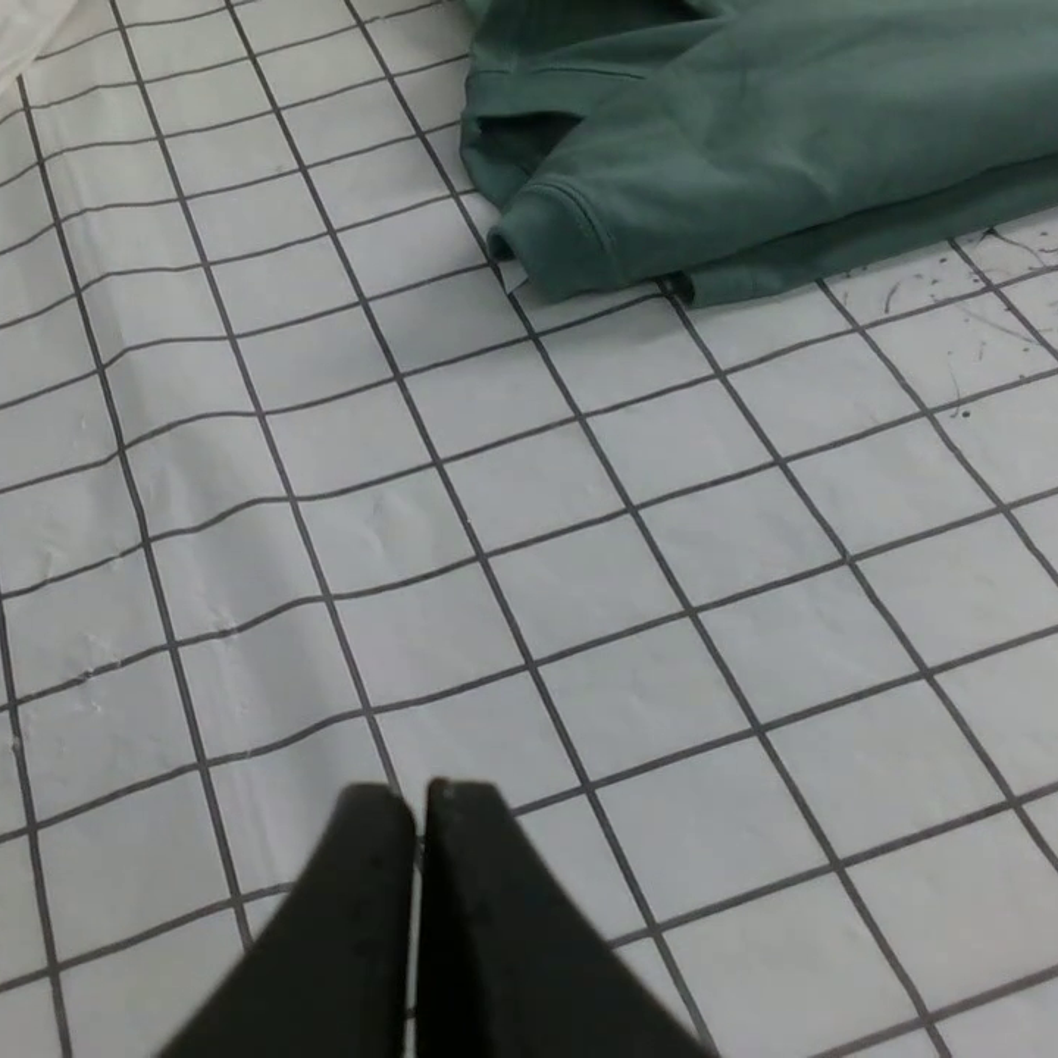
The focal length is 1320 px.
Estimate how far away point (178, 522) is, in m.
0.404
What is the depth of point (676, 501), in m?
0.393
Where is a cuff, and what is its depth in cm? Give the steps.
Location: (548, 232)
Opposite edges: (509, 204), (608, 287)
Span in the image = sqrt((608 - 509)^2 + (287 - 204)^2) = 129 px
Physical span: about 4.2 cm
Depth = focal length * physical span / span in the image = 1320 * 4.2 / 129 = 43.0 cm
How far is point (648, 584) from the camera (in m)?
0.377
